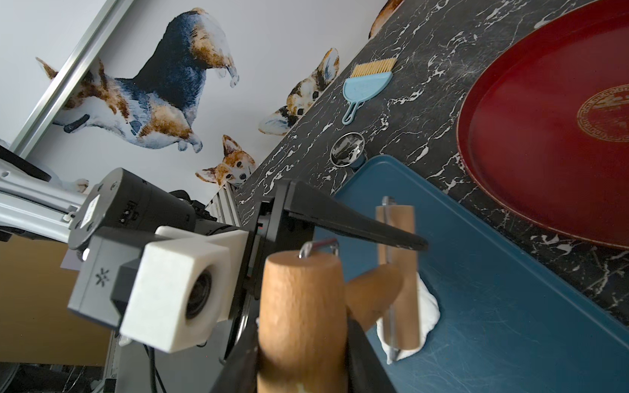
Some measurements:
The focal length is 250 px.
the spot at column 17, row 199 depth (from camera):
245 millimeters
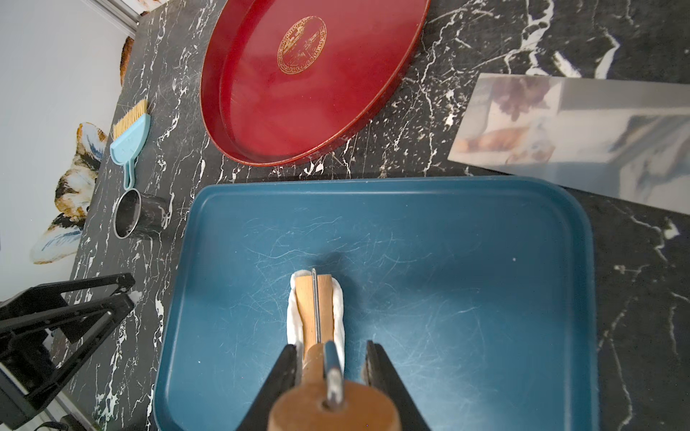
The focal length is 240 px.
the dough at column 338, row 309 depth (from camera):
190 millimeters
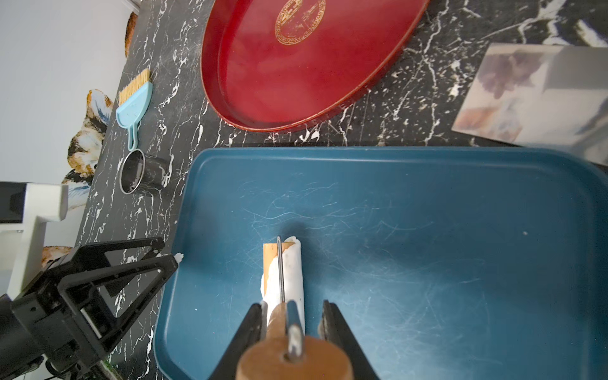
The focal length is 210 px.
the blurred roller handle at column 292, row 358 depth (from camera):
57 millimeters
